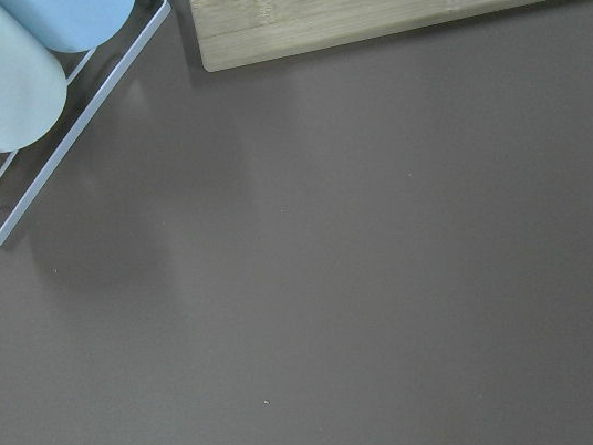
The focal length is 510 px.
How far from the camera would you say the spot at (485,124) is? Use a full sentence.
The z-distance from the camera to the spot at (485,124) is 39.0 cm.

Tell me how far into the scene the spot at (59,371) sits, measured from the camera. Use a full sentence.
Relative to the camera, the spot at (59,371) sits at a depth of 38.9 cm.

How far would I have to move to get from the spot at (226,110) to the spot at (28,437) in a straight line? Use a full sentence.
Measured in 3D, the distance from the spot at (226,110) to the spot at (28,437) is 29.3 cm.

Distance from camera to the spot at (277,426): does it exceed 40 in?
no

